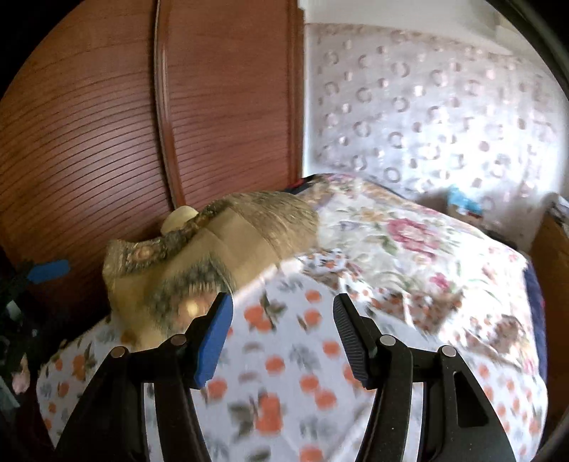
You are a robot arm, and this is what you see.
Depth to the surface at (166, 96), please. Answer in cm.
About 50.0 cm.
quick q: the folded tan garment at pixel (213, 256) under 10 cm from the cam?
Nope.
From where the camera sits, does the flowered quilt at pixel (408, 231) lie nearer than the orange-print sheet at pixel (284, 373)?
Nope.
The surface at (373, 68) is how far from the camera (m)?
About 1.220 m.
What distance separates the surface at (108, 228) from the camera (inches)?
About 21.0 in.
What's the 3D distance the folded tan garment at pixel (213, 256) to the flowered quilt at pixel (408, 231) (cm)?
About 88.6 cm.
